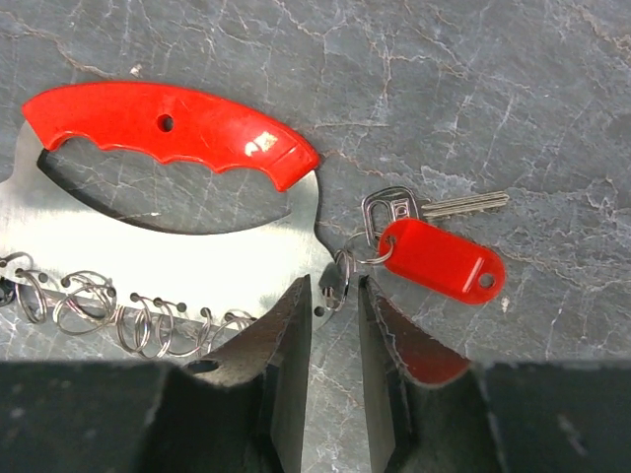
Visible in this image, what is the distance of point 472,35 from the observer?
0.486ft

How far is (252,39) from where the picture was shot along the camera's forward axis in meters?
0.160

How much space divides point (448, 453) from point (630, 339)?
0.153 metres

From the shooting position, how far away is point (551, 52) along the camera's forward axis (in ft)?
0.474

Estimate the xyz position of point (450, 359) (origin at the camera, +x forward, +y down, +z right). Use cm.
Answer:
(7.7, 2.3, 2.5)

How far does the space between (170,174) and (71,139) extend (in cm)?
4.4

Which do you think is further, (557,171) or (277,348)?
(557,171)

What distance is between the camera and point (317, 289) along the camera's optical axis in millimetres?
165

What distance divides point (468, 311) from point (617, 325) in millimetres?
55

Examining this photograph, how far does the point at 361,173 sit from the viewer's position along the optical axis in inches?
6.30

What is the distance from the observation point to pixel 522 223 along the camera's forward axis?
153 millimetres

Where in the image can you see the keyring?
[160, 122]

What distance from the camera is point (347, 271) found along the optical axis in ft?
0.540

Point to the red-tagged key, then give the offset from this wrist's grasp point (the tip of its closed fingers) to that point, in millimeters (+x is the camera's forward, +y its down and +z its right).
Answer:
(441, 260), offset (5, -8, 39)

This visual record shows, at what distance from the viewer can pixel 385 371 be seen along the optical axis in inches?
2.79

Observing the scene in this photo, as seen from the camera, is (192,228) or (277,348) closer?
(277,348)

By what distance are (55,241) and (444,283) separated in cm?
15.5

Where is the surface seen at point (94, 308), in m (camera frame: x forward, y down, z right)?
(0.185, 0.031, -0.093)

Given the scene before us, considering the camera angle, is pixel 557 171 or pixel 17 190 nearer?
pixel 557 171
